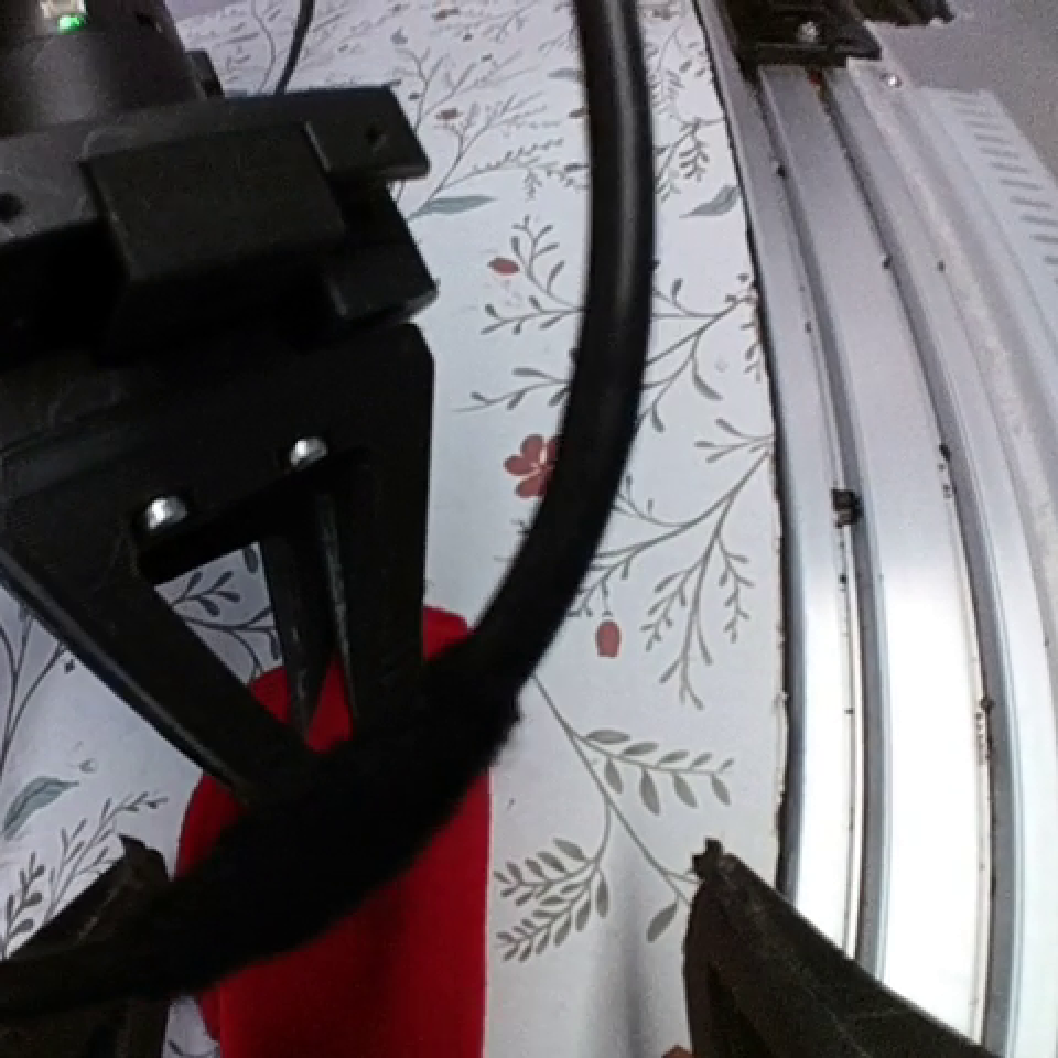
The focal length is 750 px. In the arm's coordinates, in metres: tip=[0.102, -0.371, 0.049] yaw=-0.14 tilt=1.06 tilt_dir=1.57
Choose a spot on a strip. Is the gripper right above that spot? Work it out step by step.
Strip: at (378, 979)
Going straight down, the gripper lands at: (455, 909)
Offset right in the image ≈ -0.012 m
Offset up in the image ≈ -0.012 m
Image right, in the arm's axes = (cos(yaw), sin(yaw)) = (cos(-0.14), sin(-0.14)) = (0.990, -0.140)
Image up, in the arm's axes = (-sin(yaw), cos(yaw)) = (0.140, 0.990)
Move = offset right × image right + offset up × image up = -0.012 × (0.990, -0.140) + (-0.012) × (0.140, 0.990) = (-0.014, -0.010) m
Goal = tip + move = (0.102, -0.371) + (-0.014, -0.010) = (0.088, -0.381) m
Length of the move = √((-0.014)² + (-0.010)²) = 0.017 m
Lined up (within 0.02 m)? 0.017 < 0.02, so yes
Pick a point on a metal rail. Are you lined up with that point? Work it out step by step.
Metal rail: at (918, 554)
Going straight down, the gripper lands at: (455, 909)
Offset right in the image ≈ 0.102 m
Offset up in the image ≈ 0.065 m
Image right, in the arm's axes = (cos(yaw), sin(yaw)) = (cos(-0.14), sin(-0.14)) = (0.990, -0.140)
Image up, in the arm's axes = (-sin(yaw), cos(yaw)) = (0.140, 0.990)
Move = offset right × image right + offset up × image up = 0.102 × (0.990, -0.140) + 0.065 × (0.140, 0.990) = (0.110, 0.050) m
Goal = tip + move = (0.102, -0.371) + (0.110, 0.050) = (0.212, -0.321) m
Length of the move = √(0.110² + 0.050²) = 0.121 m
Lined up (within 0.02 m)? 0.121 ≥ 0.02, so no
